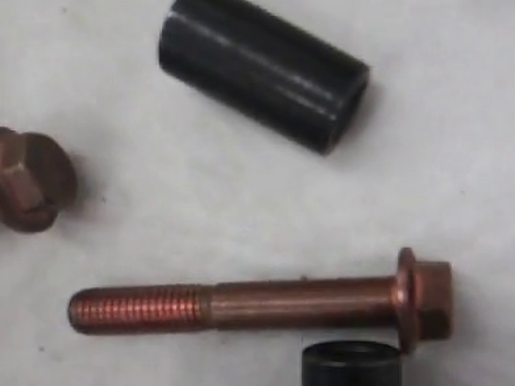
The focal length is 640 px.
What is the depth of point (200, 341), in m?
0.152
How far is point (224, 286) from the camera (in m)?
0.142
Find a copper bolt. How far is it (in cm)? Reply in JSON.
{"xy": [411, 301], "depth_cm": 12.6}
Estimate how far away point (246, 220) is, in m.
0.148
